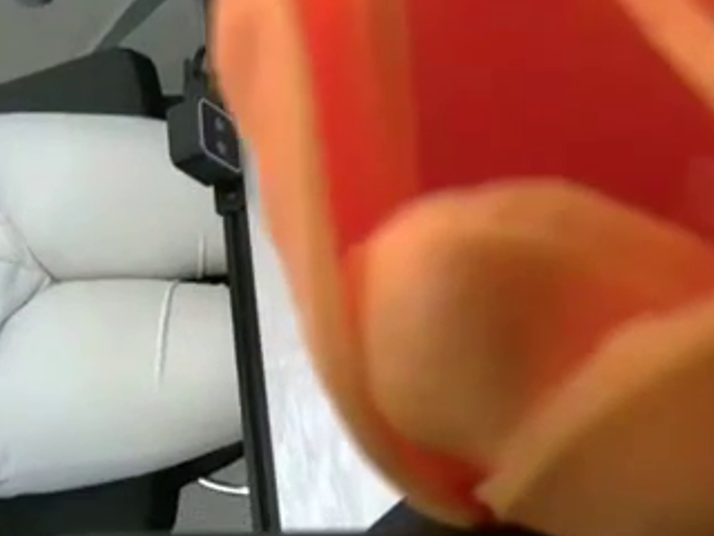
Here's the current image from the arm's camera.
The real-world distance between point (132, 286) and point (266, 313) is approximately 27.1 centimeters.
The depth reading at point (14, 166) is 76.1 centimeters.
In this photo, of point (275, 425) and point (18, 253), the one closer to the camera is point (275, 425).
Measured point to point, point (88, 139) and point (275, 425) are 41.8 centimeters apart.
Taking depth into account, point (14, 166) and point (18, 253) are 8.7 centimeters apart.
